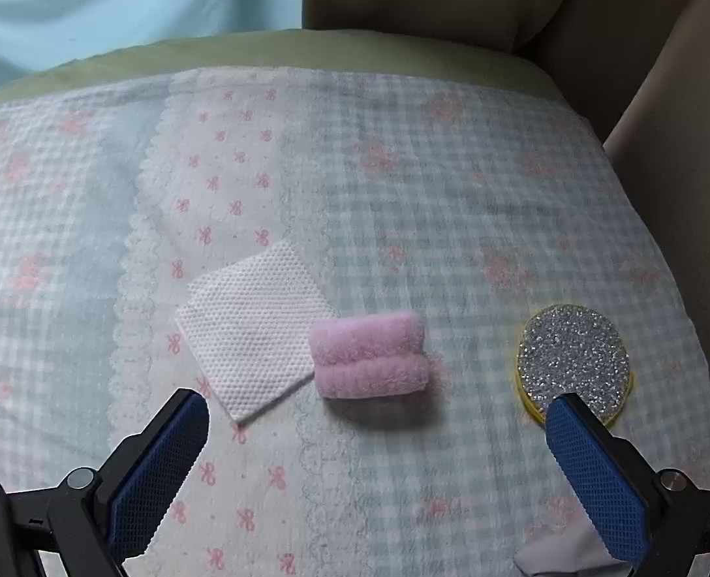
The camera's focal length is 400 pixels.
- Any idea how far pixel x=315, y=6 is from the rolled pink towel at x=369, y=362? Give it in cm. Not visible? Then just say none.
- Approximately 54.2cm.
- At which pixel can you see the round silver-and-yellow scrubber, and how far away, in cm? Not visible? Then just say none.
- x=575, y=354, 27.7cm
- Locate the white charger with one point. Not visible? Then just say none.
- none
